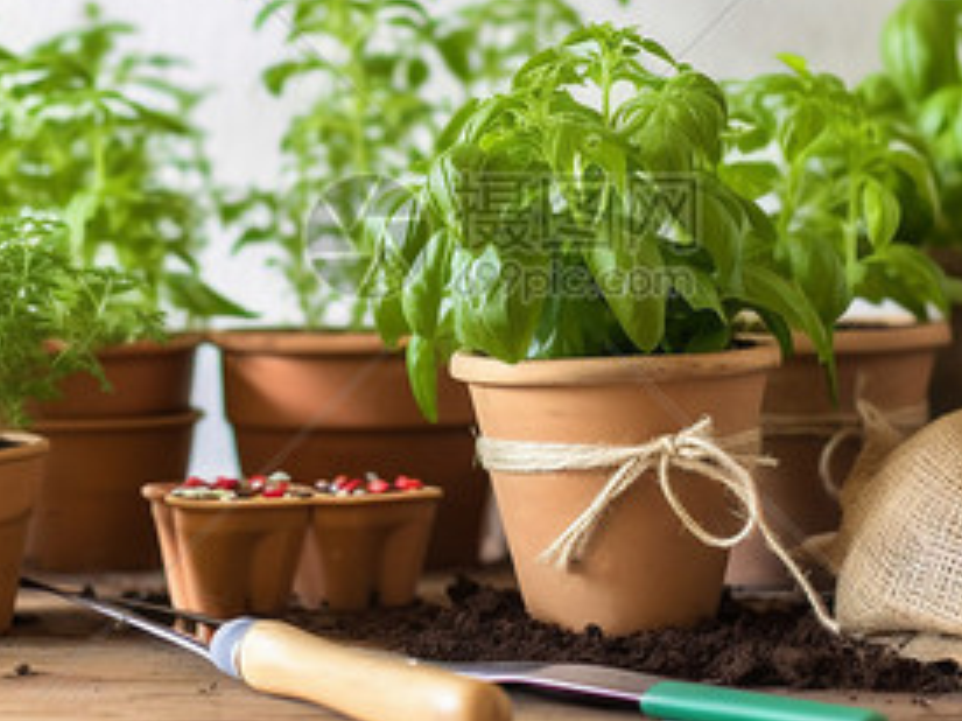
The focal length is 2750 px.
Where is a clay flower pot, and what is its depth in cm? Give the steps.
Pixel: (638, 519)
Edges: (617, 358), (617, 631)
Size in pixels = 631 - 358 = 273 px
Actual size: about 11.0 cm
Depth = focal length * actual size / size in pixels = 2750 * 11.0 / 273 = 110.8 cm
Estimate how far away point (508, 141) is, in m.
1.110
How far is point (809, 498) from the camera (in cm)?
127.5
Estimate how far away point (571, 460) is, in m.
1.102
